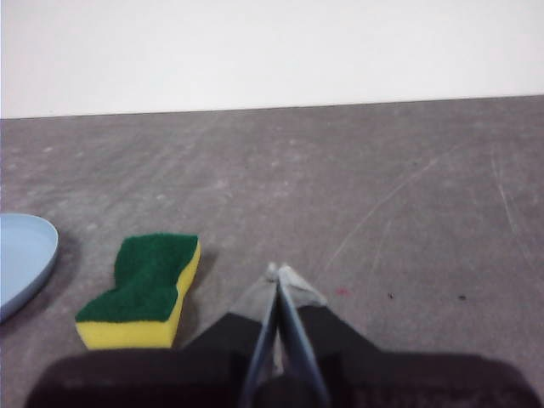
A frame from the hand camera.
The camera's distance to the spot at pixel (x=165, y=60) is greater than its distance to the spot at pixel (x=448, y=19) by 10.2 cm.
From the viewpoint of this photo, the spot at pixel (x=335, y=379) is 6.2 cm away.
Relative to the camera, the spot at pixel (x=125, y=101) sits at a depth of 82.8 cm.
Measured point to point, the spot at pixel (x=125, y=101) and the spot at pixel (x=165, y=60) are 13.5 cm apart.
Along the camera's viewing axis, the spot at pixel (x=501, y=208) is 39.6 cm out.
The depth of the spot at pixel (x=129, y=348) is 26.8 cm.
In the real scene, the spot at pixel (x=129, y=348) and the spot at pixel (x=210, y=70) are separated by 62.4 cm, point to point.
